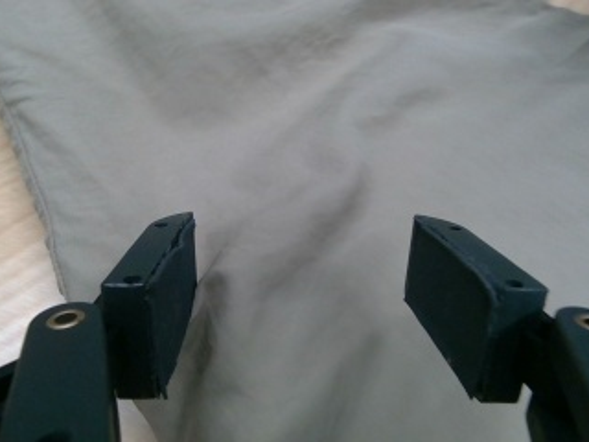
[request] Looking at this photo, what's the depth of pixel (140, 37)? No need to be exact.
[reply] 18 cm
[request] Looking at this photo, what's the depth of the trousers located at (315, 118)? No need to be exact.
[reply] 17 cm
[request] Looking at this photo, what's the depth of pixel (337, 170)? No need to be exact.
[reply] 15 cm
[request] Looking at this photo, what's the depth of pixel (15, 216)? No need to be exact.
[reply] 13 cm
[request] Looking at this photo, what's the depth of pixel (111, 231)? No need to be exact.
[reply] 12 cm
[request] Looking at this photo, what's the depth of pixel (323, 411)? No need to be exact.
[reply] 10 cm
[request] Roughly how far is pixel (323, 411) from the trousers located at (315, 118) in the actual scene? No need to be exact.
[reply] 11 cm
[request] Measure pixel (173, 43) to pixel (111, 231), straight line. No need to be exact.
[reply] 10 cm
